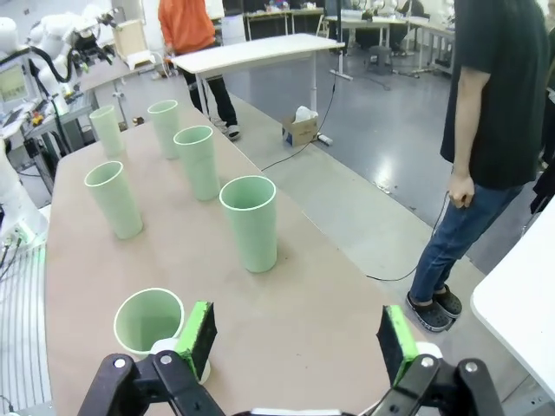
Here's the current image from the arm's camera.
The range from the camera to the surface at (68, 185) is 88 cm.
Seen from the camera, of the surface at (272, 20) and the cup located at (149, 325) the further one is the surface at (272, 20).
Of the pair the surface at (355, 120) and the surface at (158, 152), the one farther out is the surface at (355, 120).
